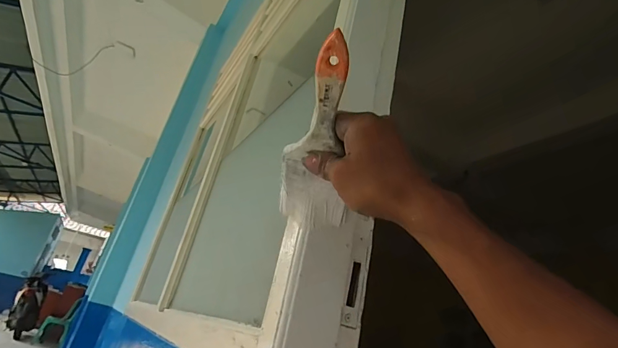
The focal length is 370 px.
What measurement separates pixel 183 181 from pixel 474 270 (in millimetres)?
1619

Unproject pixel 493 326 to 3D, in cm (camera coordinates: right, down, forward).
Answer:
(12.8, 10.5, 25.3)

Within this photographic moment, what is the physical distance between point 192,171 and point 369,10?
1374mm

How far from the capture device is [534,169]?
2.865 feet

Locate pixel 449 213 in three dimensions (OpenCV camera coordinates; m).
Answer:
(0.105, 0.030, 0.274)

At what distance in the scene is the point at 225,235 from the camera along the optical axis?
105.9 cm

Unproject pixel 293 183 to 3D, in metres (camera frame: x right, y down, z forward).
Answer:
(-0.017, 0.010, 0.388)

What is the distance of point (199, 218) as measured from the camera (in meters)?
1.03

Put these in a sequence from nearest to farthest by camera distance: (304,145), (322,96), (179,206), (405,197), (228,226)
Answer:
1. (405,197)
2. (322,96)
3. (304,145)
4. (228,226)
5. (179,206)

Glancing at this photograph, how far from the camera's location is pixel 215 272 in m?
1.05

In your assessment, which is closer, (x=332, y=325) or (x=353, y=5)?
(x=332, y=325)

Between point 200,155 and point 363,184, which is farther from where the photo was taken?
point 200,155

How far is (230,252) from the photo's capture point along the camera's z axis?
105.7 centimetres

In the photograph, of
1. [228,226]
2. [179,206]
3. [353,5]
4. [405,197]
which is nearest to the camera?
[405,197]

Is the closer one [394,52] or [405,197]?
[405,197]

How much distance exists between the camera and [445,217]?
0.27m

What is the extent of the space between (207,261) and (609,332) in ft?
3.14

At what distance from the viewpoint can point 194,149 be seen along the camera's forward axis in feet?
5.99

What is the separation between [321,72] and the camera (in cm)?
30.0

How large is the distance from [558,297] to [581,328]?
2.0 cm

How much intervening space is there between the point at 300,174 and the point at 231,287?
77.4 cm

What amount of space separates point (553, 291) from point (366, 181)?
14.4 cm

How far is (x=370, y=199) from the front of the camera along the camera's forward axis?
29.6cm
